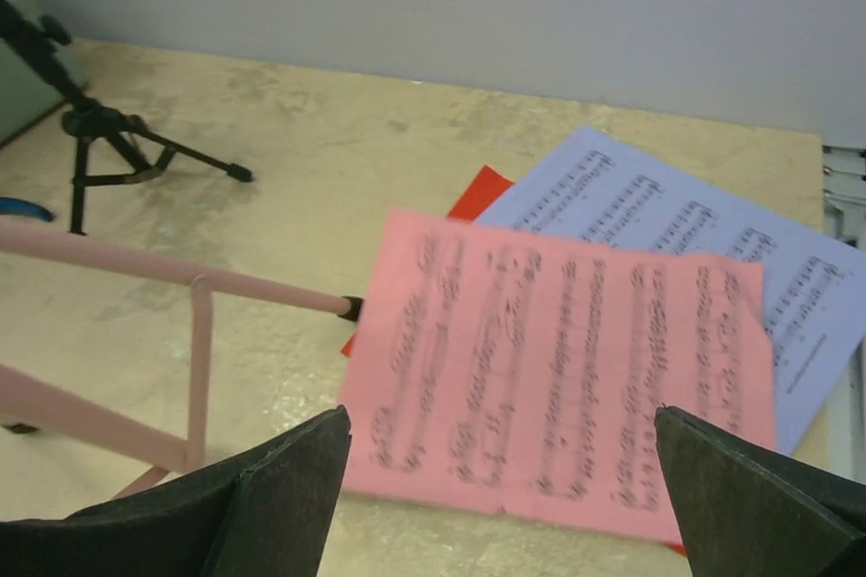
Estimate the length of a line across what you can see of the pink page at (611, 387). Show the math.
Physical span: about 30.7 cm
Edge pixels: (355, 343), (774, 416)
Span in pixels = sqrt((774 - 355)^2 + (416 - 343)^2) = 425 px
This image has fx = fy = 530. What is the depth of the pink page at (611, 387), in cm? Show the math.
Distance = focal length * physical span / span in pixels = 530 * 30.7 / 425 = 38.3 cm
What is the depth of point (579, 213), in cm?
46.0
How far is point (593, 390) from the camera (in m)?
0.377
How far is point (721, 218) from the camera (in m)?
0.442
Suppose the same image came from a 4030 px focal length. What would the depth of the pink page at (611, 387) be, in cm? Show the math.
Distance = focal length * physical span / span in pixels = 4030 * 30.7 / 425 = 291.1 cm
